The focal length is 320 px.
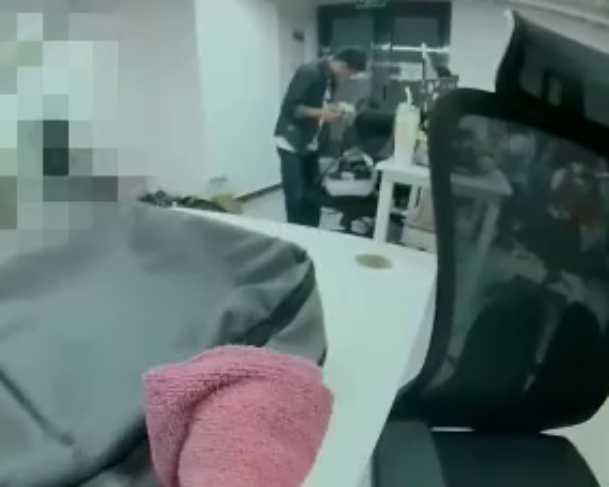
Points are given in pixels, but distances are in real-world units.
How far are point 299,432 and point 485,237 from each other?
493 millimetres

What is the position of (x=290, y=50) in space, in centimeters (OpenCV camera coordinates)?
(-9.9, -255.7, 430.6)

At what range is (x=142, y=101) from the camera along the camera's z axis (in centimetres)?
328.3

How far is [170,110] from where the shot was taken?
10.529ft

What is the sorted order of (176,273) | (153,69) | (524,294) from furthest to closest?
(153,69), (524,294), (176,273)

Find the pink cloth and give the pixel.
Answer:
(236, 430)

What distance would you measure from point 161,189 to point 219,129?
912mm

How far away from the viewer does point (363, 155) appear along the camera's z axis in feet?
8.609

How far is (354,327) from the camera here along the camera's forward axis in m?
0.345

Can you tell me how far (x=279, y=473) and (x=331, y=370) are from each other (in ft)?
0.691

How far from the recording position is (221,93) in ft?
10.836

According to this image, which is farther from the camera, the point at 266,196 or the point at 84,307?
the point at 266,196

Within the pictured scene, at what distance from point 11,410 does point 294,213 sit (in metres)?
2.424

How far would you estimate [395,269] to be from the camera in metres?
0.494

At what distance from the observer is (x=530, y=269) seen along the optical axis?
1.637 feet

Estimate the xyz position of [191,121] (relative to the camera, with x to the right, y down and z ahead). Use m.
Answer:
(-1.054, -1.255, 3.172)

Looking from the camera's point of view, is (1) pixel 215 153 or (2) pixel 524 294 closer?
(2) pixel 524 294

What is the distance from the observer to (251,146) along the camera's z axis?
3.920m
